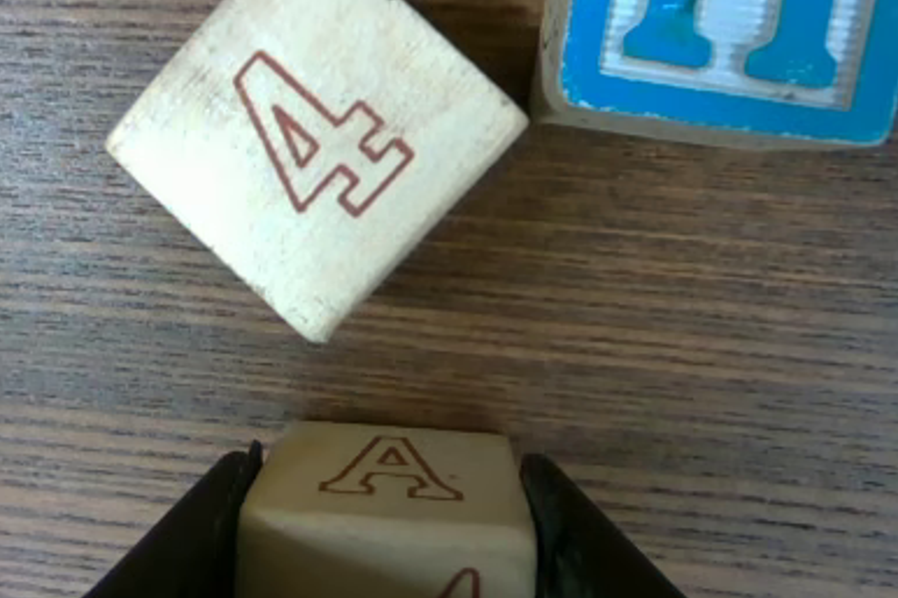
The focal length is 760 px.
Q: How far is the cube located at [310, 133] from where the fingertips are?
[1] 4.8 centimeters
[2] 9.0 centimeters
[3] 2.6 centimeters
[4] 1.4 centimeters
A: [1]
